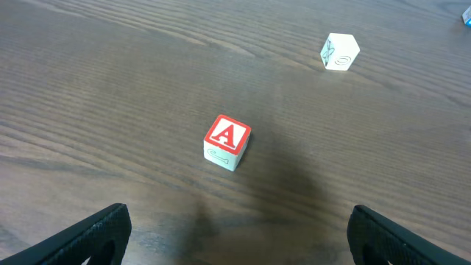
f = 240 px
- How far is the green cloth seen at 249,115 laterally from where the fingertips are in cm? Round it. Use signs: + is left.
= no green cloth in this image
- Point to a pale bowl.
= not found
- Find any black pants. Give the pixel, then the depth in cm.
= can't see any black pants
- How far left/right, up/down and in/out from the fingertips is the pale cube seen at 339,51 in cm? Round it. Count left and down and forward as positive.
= [-12, -4, 21]
